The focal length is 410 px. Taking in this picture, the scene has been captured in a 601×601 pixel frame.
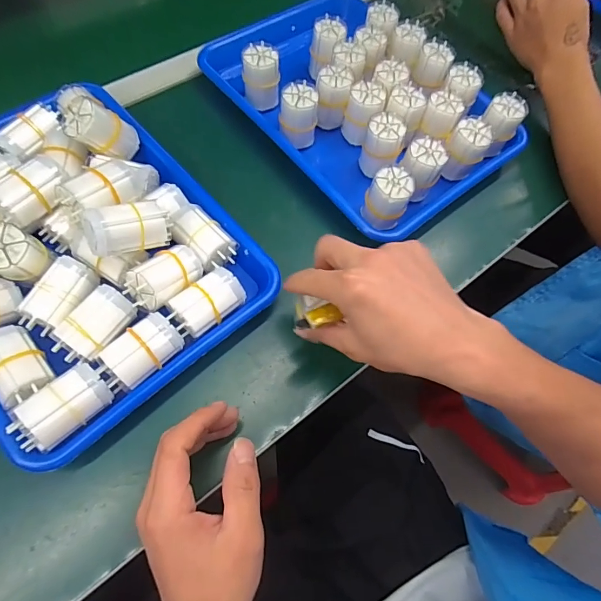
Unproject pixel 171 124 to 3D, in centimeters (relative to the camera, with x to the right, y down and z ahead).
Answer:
(-14.8, -20.3, 46.9)

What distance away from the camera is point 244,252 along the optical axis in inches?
14.88

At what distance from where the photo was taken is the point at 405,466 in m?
0.455

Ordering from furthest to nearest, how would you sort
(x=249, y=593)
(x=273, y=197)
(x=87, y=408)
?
(x=273, y=197), (x=87, y=408), (x=249, y=593)

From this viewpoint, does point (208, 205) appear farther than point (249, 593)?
Yes

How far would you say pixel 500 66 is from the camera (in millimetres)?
554

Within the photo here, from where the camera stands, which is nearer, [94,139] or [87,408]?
[87,408]

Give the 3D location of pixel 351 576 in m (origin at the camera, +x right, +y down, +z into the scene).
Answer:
(0.051, 0.273, 0.404)

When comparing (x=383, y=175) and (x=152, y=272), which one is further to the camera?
(x=383, y=175)

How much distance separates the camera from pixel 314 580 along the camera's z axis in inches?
16.54

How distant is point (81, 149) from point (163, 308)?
0.191 m

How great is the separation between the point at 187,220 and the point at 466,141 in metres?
0.284

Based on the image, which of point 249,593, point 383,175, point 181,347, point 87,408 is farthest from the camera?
point 383,175

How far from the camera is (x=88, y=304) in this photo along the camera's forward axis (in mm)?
326

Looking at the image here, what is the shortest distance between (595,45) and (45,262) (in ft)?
2.517

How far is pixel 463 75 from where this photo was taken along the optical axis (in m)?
0.445

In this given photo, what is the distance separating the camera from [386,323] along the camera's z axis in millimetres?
261

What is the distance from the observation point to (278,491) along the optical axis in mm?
486

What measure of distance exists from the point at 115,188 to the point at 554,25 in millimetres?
517

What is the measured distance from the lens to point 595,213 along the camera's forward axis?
0.439 m

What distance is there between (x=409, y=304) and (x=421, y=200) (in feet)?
0.706

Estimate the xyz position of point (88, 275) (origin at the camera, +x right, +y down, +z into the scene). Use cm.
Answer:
(-17.7, -2.1, 34.1)

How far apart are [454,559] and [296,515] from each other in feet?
0.556
